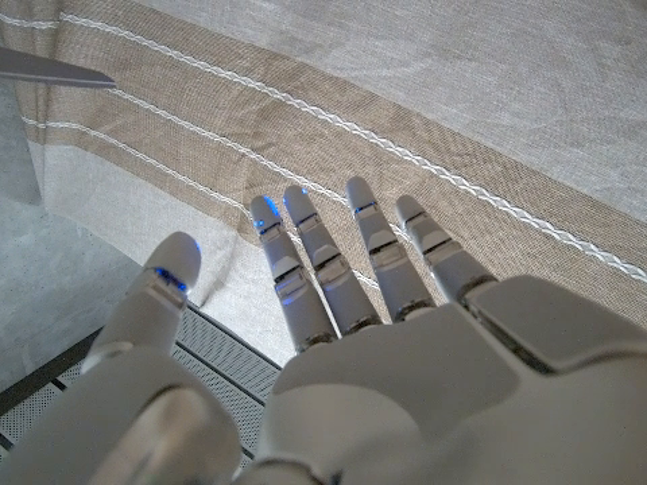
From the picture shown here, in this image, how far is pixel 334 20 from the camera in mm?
436

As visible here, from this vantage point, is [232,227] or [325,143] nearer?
[325,143]

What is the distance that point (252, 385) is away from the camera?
144.0cm

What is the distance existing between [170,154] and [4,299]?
84.1 centimetres

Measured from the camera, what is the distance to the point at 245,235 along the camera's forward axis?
0.626 meters

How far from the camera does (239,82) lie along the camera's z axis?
0.535 m

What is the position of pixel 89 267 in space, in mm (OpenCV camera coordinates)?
(-923, 92, 1202)

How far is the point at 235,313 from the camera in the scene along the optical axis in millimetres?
727

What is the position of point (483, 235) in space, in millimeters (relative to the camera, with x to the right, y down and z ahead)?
(237, -10, 442)

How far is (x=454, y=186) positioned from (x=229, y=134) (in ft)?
1.345

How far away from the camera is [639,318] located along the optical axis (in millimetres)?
398

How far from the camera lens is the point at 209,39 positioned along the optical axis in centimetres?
52.9

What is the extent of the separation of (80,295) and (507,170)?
4.949 feet

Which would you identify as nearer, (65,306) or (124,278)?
(65,306)

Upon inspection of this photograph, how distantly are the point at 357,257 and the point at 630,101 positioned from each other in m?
0.391

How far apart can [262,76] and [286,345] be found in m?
0.517

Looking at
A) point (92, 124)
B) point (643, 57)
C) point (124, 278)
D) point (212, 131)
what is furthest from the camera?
point (124, 278)

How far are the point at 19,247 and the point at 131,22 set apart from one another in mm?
789

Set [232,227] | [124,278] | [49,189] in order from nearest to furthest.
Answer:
1. [232,227]
2. [49,189]
3. [124,278]

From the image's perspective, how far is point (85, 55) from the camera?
646 millimetres

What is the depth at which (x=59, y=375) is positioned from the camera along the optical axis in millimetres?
1222

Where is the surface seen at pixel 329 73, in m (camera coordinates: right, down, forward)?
(0.010, -0.234, 0.458)
